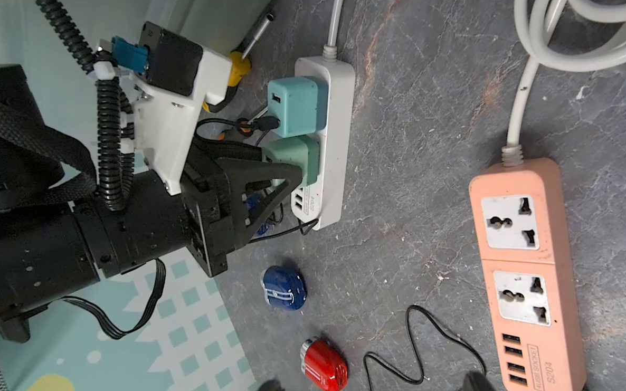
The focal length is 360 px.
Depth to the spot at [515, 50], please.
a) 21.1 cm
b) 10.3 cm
a
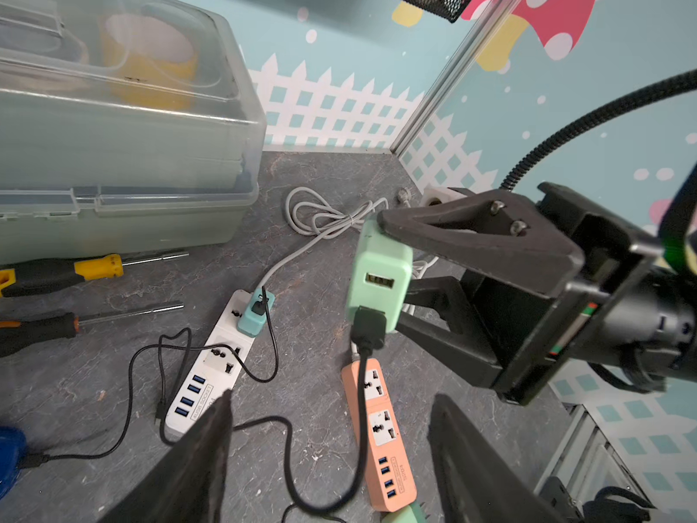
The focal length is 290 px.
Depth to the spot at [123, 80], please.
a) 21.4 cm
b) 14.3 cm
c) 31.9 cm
a
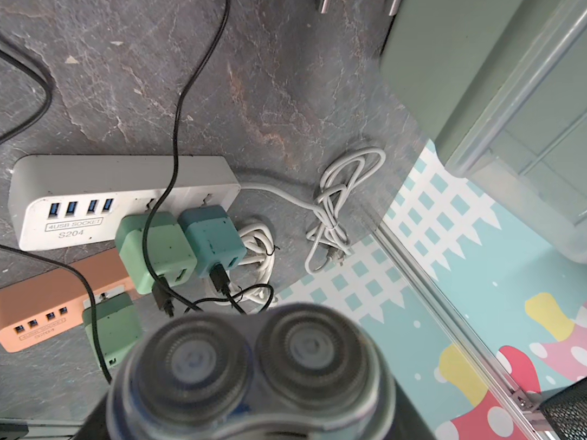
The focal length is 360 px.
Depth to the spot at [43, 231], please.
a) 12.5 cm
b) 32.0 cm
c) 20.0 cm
c
